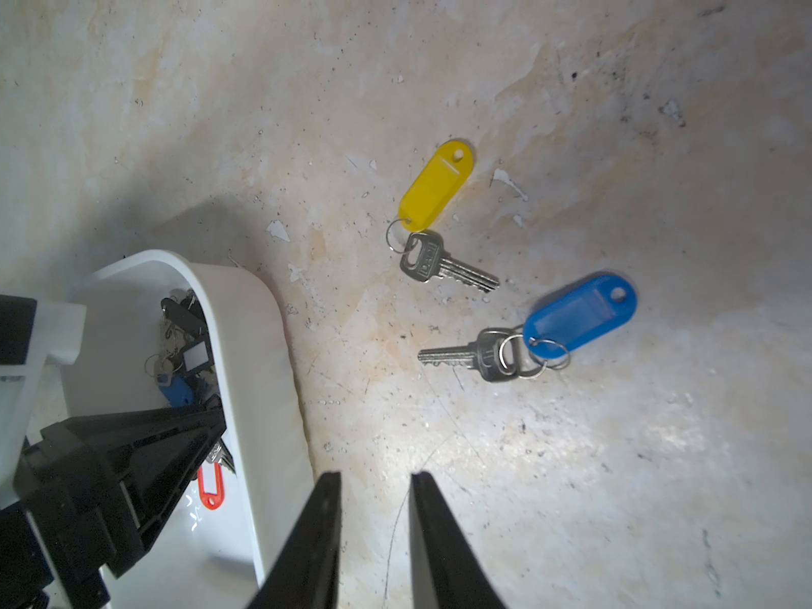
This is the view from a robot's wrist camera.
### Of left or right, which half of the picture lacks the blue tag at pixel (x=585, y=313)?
left

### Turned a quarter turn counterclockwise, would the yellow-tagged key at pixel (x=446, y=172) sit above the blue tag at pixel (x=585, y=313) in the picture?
no

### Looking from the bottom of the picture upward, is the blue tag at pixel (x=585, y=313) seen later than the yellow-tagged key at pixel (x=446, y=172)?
no

